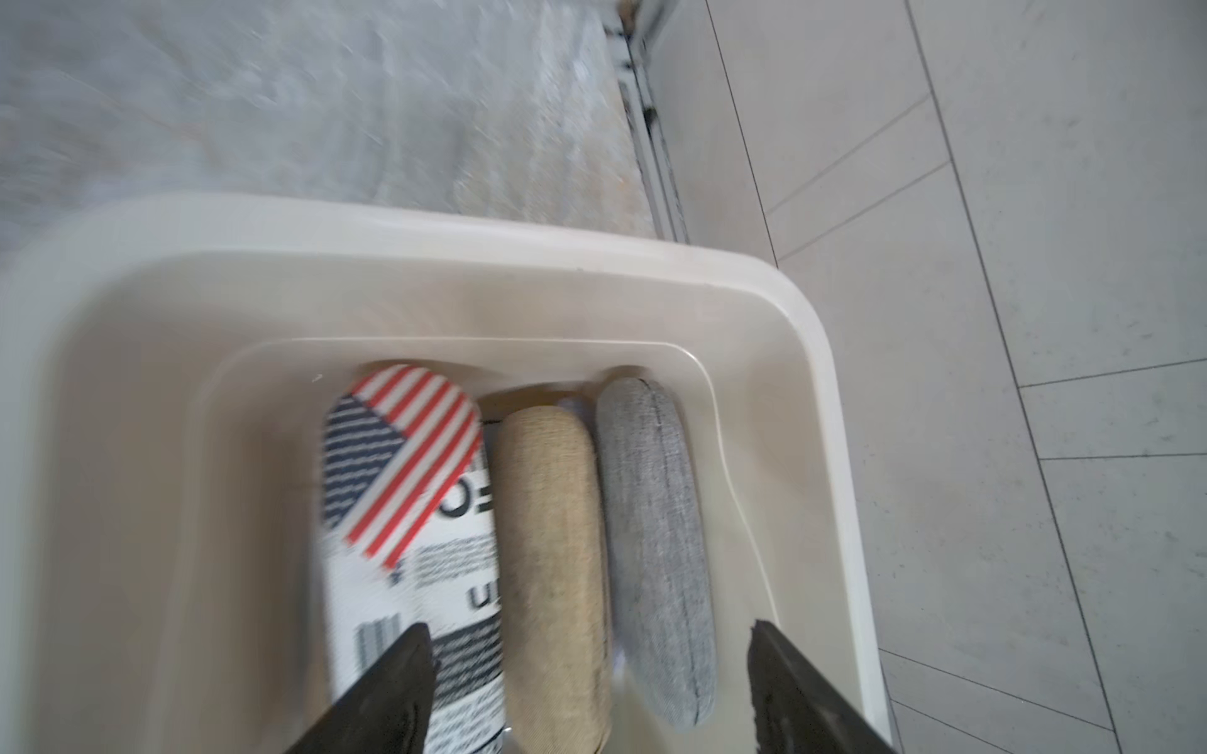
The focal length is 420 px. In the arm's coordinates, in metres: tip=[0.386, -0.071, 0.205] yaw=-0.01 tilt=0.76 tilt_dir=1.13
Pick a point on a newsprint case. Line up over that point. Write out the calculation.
Newsprint case: at (405, 521)
Going straight down, the gripper lands at: (499, 567)
Gap right in the image ≈ -0.041 m
Gap up in the image ≈ 0.021 m
Image right, in the arm's axes = (cos(yaw), sin(yaw)) = (cos(-0.01), sin(-0.01)) = (1.000, -0.010)
Image up, in the arm's axes = (-sin(yaw), cos(yaw)) = (0.010, 1.000)
Move = gap right * image right + gap up * image up = -0.041 * (1.000, -0.010) + 0.021 * (0.010, 1.000) = (-0.041, 0.021) m
New position = tip + move = (0.386, -0.071) + (-0.041, 0.021) = (0.345, -0.050) m
Distance to move = sqrt((-0.041)^2 + 0.021^2) = 0.046 m
Lined up already (within 0.02 m)? 0.046 >= 0.02, so no
